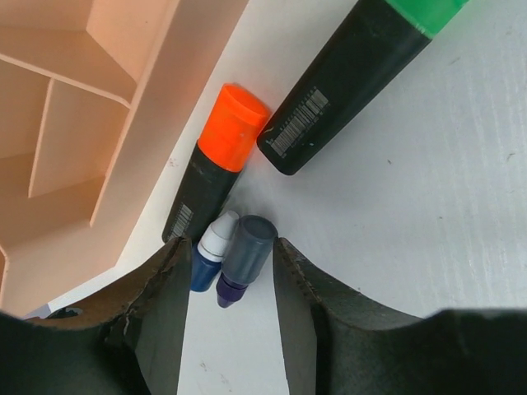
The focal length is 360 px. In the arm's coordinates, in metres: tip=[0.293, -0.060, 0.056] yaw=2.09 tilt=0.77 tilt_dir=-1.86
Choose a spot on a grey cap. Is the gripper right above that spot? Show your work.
Grey cap: pixel (244, 255)
Spot straight below the gripper: (261, 225)
Gap right in the picture ~ -0.006 m
Gap up in the picture ~ -0.014 m
Picture right, in the arm's axes = (cos(yaw), sin(yaw)) = (cos(2.09), sin(2.09)) = (-0.496, 0.868)
Picture up, in the arm's axes = (-sin(yaw), cos(yaw)) = (-0.868, -0.496)
Move = gap right * picture right + gap up * picture up = -0.006 * (-0.496, 0.868) + (-0.014) * (-0.868, -0.496) = (0.015, 0.002) m
Target = tip + move = (0.293, -0.060) + (0.015, 0.002) = (0.308, -0.058) m
Distance to move = sqrt(0.015**2 + 0.002**2) = 0.015 m
Lined up (within 0.02 m)? 0.015 < 0.02, so yes
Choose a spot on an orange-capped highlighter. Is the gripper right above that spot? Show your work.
Orange-capped highlighter: pixel (215, 164)
Spot straight below the gripper: (261, 225)
Gap right in the picture ~ -0.024 m
Gap up in the picture ~ 0.026 m
Picture right, in the arm's axes = (cos(yaw), sin(yaw)) = (cos(2.09), sin(2.09)) = (-0.496, 0.868)
Picture up, in the arm's axes = (-sin(yaw), cos(yaw)) = (-0.868, -0.496)
Move = gap right * picture right + gap up * picture up = -0.024 * (-0.496, 0.868) + 0.026 * (-0.868, -0.496) = (-0.011, -0.034) m
Target = tip + move = (0.293, -0.060) + (-0.011, -0.034) = (0.282, -0.094) m
Distance to move = sqrt((-0.011)**2 + (-0.034)**2) = 0.036 m
Lined up (within 0.02 m)? 0.036 >= 0.02, so no
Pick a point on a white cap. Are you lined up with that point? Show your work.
White cap: pixel (211, 251)
Spot straight below the gripper: (261, 225)
Gap right in the picture ~ -0.027 m
Gap up in the picture ~ -0.019 m
Picture right, in the arm's axes = (cos(yaw), sin(yaw)) = (cos(2.09), sin(2.09)) = (-0.496, 0.868)
Picture up, in the arm's axes = (-sin(yaw), cos(yaw)) = (-0.868, -0.496)
Move = gap right * picture right + gap up * picture up = -0.027 * (-0.496, 0.868) + (-0.019) * (-0.868, -0.496) = (0.030, -0.014) m
Target = tip + move = (0.293, -0.060) + (0.030, -0.014) = (0.323, -0.074) m
Distance to move = sqrt(0.030**2 + (-0.014)**2) = 0.033 m
Lined up (within 0.02 m)? 0.033 >= 0.02, so no
